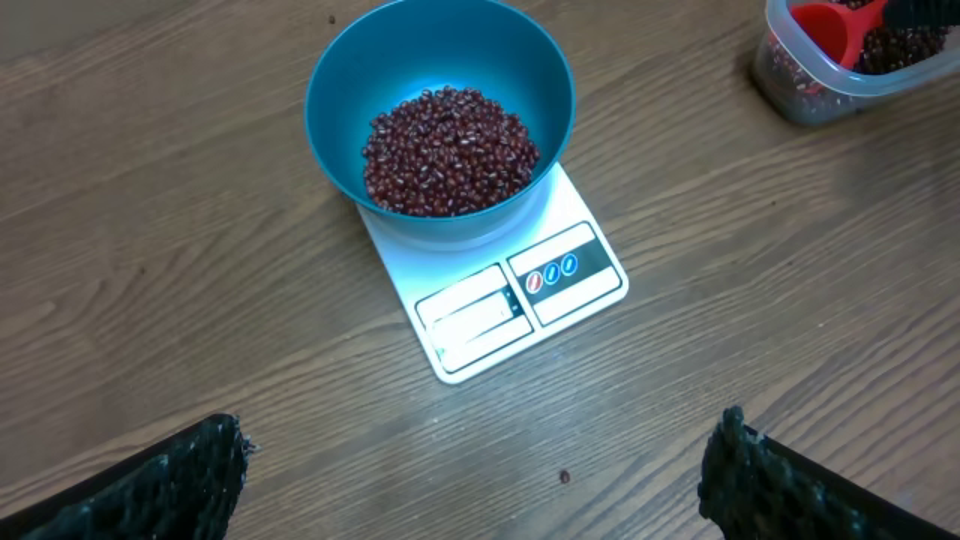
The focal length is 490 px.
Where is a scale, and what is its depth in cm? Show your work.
Location: (501, 287)
Edge pixels: (401, 300), (586, 207)
Size in the image = sqrt((586 - 401)^2 + (300 - 207)^2) = 207 px
Actual size ≈ 15.2 cm
Depth = focal length * actual size / size in the image = 490 * 15.2 / 207 = 36.0 cm
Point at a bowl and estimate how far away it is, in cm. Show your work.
Location: (425, 44)
Edge pixels: (339, 35), (540, 181)
Size in the image = sqrt((540 - 339)^2 + (181 - 35)^2) = 248 px
Actual size ≈ 16.3 cm
Depth = focal length * actual size / size in the image = 490 * 16.3 / 248 = 32.2 cm
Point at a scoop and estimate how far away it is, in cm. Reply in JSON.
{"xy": [837, 24], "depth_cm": 34.8}
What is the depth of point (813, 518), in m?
0.068
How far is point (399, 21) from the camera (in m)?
0.333
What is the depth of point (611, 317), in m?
0.359
